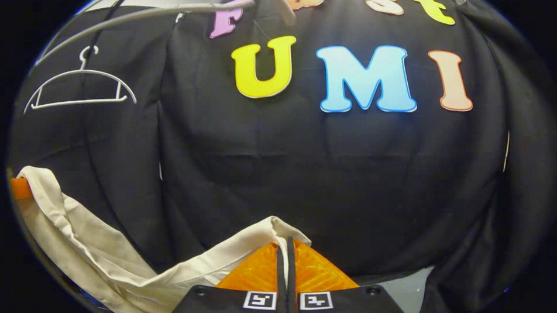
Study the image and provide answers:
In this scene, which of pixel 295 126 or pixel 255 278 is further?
pixel 295 126

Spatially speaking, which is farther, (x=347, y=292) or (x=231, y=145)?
(x=231, y=145)

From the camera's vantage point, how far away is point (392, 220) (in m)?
0.629

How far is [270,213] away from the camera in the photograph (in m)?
0.778

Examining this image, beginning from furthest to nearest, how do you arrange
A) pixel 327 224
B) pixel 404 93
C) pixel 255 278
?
pixel 327 224 → pixel 404 93 → pixel 255 278

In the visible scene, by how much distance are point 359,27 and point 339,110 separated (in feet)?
1.428

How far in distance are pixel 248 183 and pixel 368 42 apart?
2.732 ft

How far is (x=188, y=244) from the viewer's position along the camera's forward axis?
2.962ft

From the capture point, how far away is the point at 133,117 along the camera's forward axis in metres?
0.725

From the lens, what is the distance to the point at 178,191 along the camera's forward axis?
89.9 centimetres

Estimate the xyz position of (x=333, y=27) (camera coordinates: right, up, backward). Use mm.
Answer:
(217, 613, -576)

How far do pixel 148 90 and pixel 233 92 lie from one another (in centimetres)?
51.9

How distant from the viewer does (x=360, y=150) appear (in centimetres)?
61.5

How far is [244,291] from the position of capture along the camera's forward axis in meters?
0.070

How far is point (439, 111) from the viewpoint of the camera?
486 mm

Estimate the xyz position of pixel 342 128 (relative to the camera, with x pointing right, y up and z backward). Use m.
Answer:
(0.224, 0.113, -0.624)

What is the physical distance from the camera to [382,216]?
0.639 meters

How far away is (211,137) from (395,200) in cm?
84.3

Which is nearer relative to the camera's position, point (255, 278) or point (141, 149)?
point (255, 278)

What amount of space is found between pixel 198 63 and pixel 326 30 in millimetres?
653

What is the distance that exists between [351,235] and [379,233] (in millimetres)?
127

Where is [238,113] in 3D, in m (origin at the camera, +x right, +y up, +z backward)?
(-0.171, 0.206, -0.765)

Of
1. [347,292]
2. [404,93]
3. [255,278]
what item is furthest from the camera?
[404,93]
